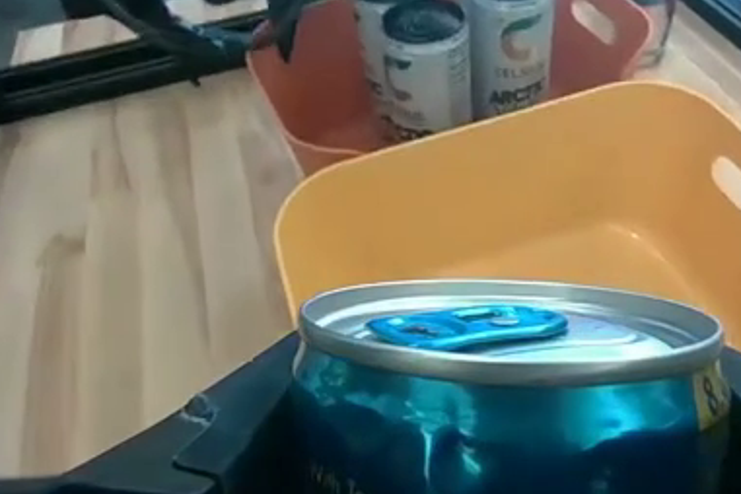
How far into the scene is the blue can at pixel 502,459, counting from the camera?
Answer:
The scene depth at the blue can at pixel 502,459 is 0.065 m.
